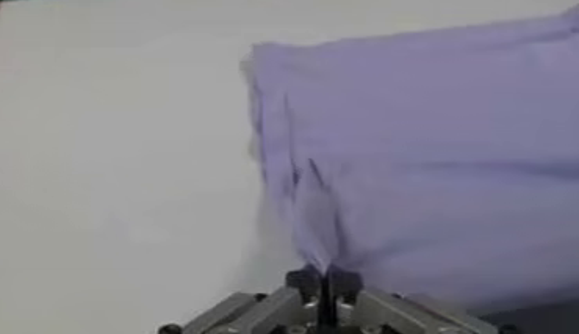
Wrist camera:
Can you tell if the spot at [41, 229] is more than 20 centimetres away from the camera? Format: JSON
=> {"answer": true}
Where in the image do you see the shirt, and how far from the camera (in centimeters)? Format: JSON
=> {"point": [542, 173], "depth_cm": 30.0}
